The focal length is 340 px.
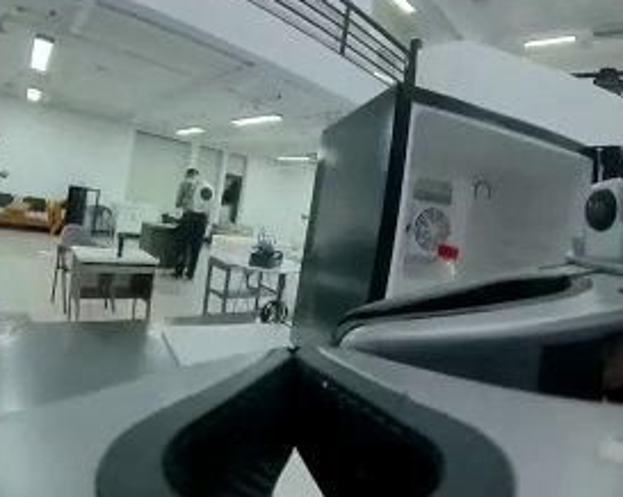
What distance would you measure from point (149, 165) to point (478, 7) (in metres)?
7.840

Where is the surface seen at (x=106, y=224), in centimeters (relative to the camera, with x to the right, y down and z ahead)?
(-427.8, -38.5, 651.6)

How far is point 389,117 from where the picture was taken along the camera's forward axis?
16.11 inches

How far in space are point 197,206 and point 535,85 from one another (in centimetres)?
485.4

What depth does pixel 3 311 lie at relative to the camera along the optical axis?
8.091 ft

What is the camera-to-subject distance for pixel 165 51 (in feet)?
10.371

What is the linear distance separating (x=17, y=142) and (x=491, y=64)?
26.493 feet

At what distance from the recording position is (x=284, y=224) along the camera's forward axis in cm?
846.3

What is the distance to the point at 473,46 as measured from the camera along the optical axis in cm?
411.6

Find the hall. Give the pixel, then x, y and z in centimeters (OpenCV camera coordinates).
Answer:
[119,270], at (-144.9, 20.3, 243.0)

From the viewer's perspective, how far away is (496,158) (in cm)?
56.1

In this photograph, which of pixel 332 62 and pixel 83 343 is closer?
pixel 83 343

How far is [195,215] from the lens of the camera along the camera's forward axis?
4817mm

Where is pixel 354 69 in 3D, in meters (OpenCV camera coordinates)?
(0.556, -2.175, 3.817)

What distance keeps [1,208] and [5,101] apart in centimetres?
207.8

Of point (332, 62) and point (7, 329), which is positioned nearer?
point (7, 329)

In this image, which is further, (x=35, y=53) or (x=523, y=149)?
(x=35, y=53)

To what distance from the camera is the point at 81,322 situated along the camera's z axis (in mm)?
2329

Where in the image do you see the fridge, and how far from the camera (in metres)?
(475,210), 0.692 metres
